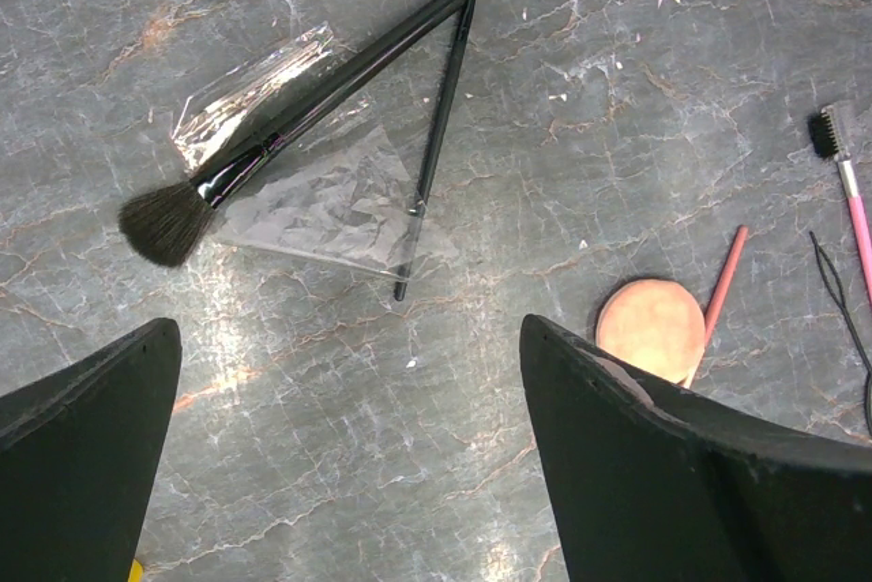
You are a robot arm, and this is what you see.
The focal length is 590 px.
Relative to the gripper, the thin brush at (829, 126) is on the right.
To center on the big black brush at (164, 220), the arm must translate left.
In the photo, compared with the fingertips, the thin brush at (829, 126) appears higher.
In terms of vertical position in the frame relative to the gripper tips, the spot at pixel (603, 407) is further down.
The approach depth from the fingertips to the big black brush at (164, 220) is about 10.0 cm.
